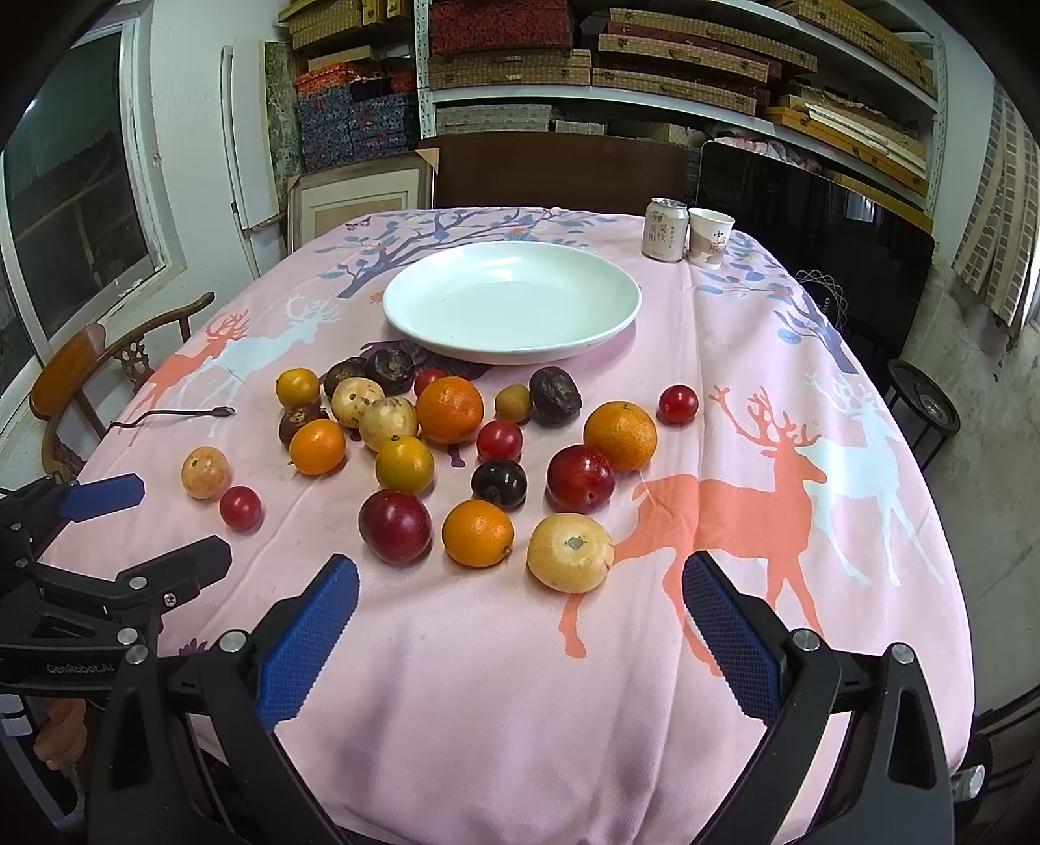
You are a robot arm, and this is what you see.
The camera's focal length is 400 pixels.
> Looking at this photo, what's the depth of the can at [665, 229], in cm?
49.0 centimeters
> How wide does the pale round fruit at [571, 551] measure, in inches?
1.7 inches
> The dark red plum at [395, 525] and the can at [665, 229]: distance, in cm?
53.0 centimeters
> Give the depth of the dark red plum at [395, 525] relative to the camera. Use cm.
19.5 centimeters
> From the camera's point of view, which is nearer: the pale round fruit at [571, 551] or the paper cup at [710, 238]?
the pale round fruit
